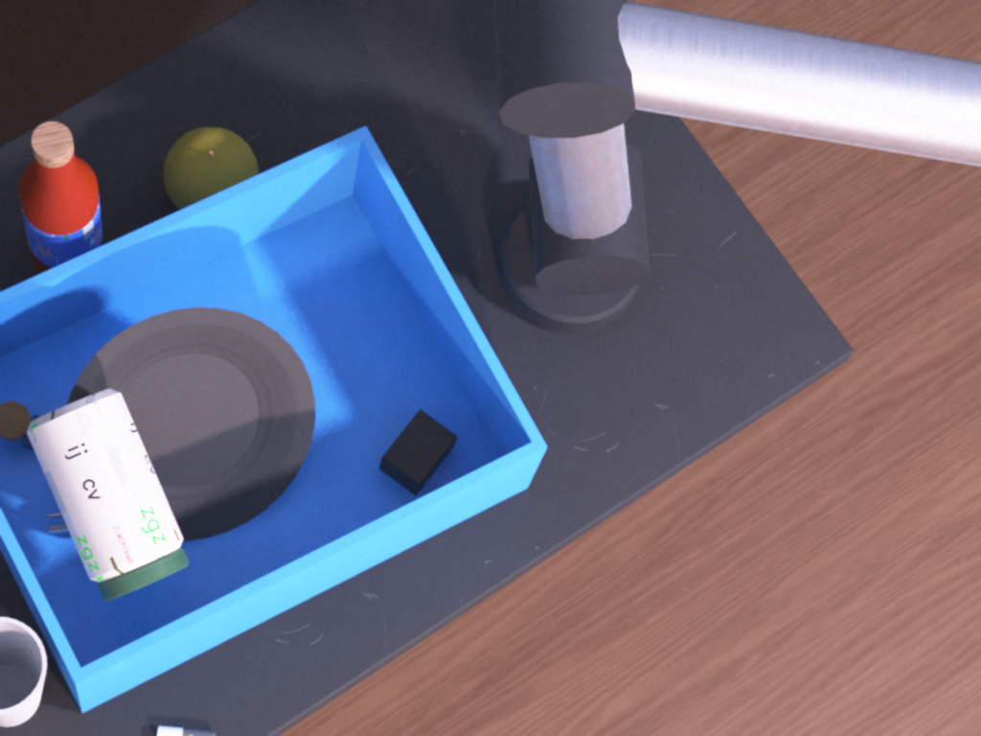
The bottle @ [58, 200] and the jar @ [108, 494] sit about 0.23m from each other.
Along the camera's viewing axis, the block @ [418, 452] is 1.96m out.
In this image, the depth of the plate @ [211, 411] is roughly 1.92m.
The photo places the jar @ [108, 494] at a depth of 1.80m.
